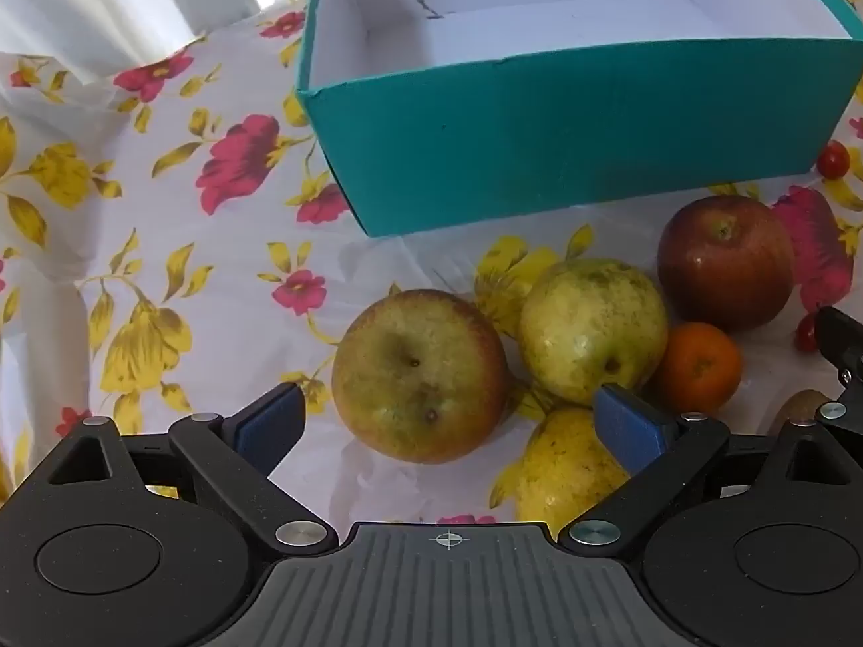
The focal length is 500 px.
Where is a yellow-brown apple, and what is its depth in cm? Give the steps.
Location: (420, 373)
Edge pixels: (332, 369), (509, 382)
Size in pixels = sqrt((509 - 332)^2 + (382 - 369)^2) = 177 px
Real size ≈ 6.8 cm
Depth = focal length * real size / size in pixels = 500 * 6.8 / 177 = 19.2 cm
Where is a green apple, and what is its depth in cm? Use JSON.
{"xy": [593, 327], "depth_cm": 17.3}
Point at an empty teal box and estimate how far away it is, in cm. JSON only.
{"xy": [578, 142], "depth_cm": 21.4}
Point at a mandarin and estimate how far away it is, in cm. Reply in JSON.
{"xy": [700, 364], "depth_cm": 18.1}
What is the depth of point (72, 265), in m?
0.288
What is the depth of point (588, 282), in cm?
18.3
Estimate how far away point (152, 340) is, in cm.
26.2
